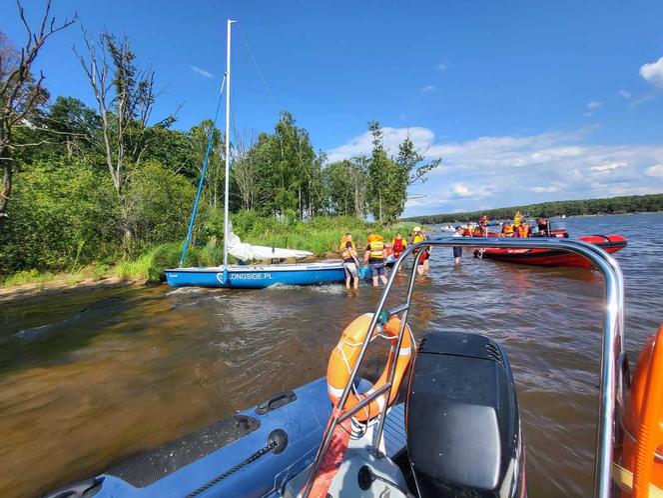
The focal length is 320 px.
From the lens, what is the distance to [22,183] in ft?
39.1

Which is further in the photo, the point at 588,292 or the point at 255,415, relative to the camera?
the point at 588,292

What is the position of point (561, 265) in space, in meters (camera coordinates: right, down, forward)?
(8.76, 0.63, 12.11)

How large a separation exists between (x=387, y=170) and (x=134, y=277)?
1018 inches

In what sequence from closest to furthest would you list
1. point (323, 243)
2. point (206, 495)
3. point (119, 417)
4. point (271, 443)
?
1. point (206, 495)
2. point (271, 443)
3. point (119, 417)
4. point (323, 243)

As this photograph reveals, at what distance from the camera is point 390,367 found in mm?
2143

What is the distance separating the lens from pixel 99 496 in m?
1.72

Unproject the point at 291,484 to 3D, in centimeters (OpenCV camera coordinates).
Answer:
(-21, 124, 167)

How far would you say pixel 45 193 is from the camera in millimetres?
12258

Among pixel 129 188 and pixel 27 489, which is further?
pixel 129 188

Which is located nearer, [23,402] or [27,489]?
[27,489]

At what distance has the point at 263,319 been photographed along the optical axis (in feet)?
22.7

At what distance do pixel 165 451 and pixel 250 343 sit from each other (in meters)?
3.43

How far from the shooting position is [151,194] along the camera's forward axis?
13570 mm

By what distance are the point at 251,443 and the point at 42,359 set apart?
5094mm

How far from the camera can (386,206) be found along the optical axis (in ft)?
108

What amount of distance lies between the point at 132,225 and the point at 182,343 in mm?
9962

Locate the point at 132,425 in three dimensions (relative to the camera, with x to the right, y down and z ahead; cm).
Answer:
(-208, 184, 332)

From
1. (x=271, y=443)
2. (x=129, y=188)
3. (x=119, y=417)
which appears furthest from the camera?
(x=129, y=188)

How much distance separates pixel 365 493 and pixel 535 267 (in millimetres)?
13443

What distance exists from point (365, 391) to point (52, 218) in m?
13.9

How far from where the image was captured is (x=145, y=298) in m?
9.19

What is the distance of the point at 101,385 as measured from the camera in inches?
166
